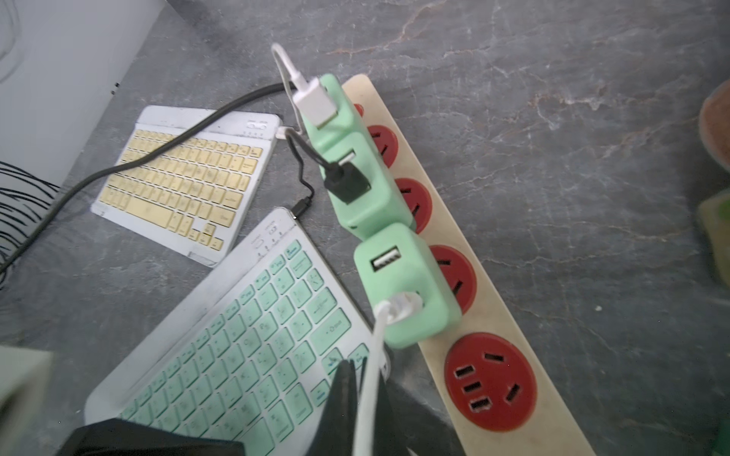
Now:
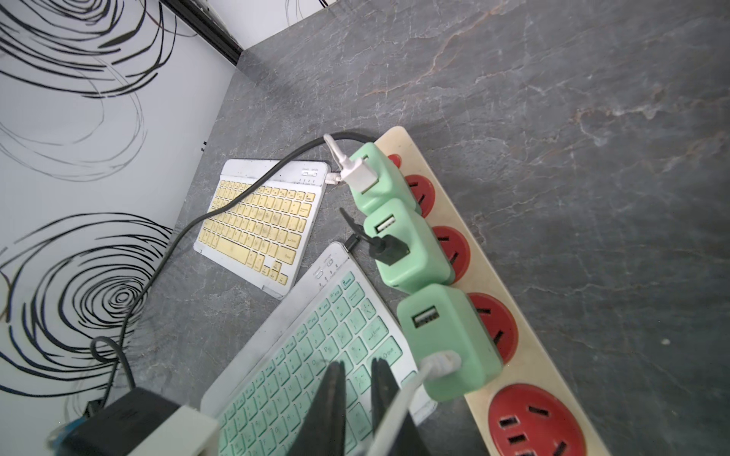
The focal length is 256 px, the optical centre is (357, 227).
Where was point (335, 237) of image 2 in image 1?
[282, 203]
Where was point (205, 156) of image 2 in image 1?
[116, 100]
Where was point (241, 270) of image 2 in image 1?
[157, 238]
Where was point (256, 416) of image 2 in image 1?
[165, 412]
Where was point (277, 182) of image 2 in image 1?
[214, 135]
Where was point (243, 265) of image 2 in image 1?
[163, 228]
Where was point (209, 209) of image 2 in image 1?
[117, 162]
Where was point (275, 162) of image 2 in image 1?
[213, 111]
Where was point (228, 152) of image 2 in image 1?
[150, 98]
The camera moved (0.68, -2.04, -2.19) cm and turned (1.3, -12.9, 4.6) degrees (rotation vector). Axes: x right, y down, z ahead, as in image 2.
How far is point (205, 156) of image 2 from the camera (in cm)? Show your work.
Match in image 1: (116, 100)
Lens distortion: small, but non-square pixels can throw off triangulation
Depth ≈ 50.4 cm
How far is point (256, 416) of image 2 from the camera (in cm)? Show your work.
Match in image 1: (165, 412)
Lens distortion: small, but non-square pixels can throw off triangulation
Depth ≈ 24.3 cm
